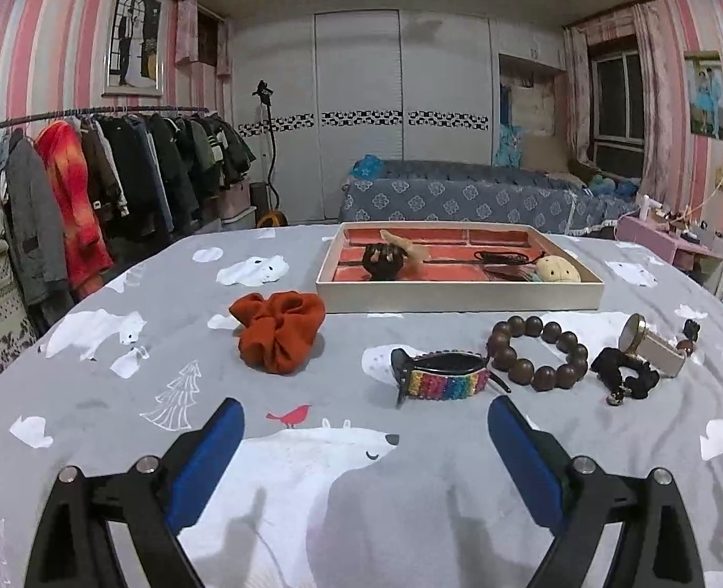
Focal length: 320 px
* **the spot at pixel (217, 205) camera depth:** 2.6 meters
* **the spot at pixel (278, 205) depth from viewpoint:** 3.5 meters
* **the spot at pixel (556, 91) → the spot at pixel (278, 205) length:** 3.7 meters
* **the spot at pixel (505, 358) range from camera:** 0.2 meters
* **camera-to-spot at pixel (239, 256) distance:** 0.5 meters
